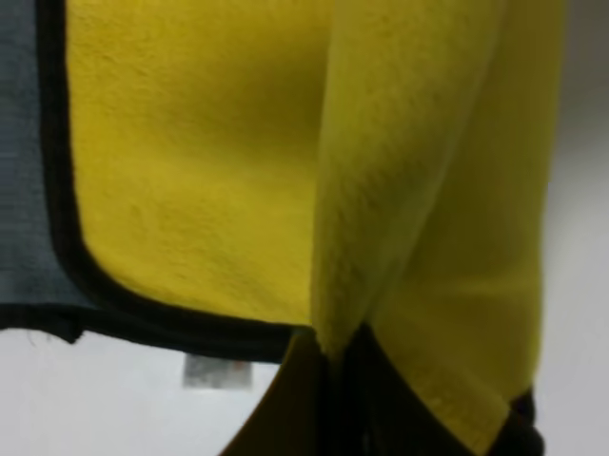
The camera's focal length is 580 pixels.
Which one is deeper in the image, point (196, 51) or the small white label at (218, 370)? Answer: small white label at (218, 370)
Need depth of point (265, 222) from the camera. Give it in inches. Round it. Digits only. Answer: 7
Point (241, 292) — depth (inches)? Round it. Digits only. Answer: 8
